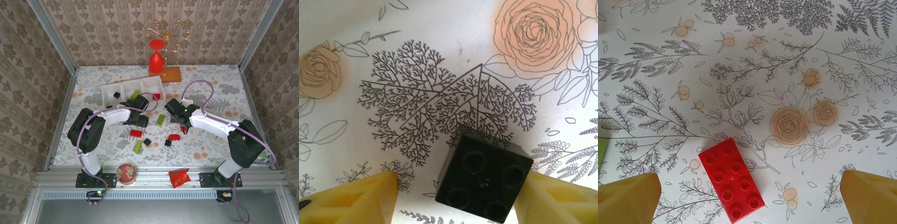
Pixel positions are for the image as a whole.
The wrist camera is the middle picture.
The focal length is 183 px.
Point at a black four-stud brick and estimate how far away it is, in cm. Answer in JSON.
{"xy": [483, 184], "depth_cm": 7.6}
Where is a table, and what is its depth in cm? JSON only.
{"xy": [439, 46], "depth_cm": 8.4}
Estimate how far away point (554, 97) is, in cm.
8.7
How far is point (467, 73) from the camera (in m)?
0.086
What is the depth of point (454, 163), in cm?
7.6
